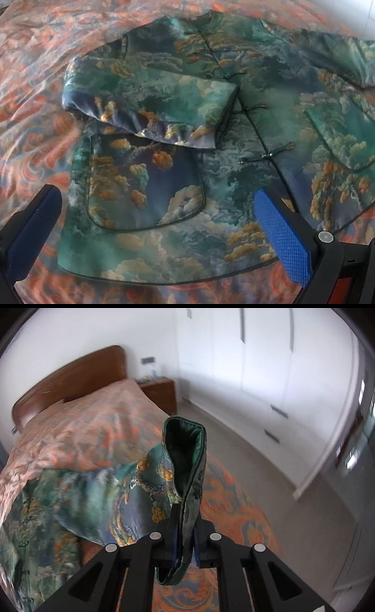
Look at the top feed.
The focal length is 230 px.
the green printed jacket at pixel (x=233, y=114) / the bed at pixel (x=10, y=70) distance	25 inches
extra camera distance the bed at pixel (x=10, y=70) compared to the green printed jacket at pixel (x=233, y=114)	6 inches
the spot at (x=256, y=114) camera range	14 inches
the spot at (x=145, y=264) camera range	8 inches
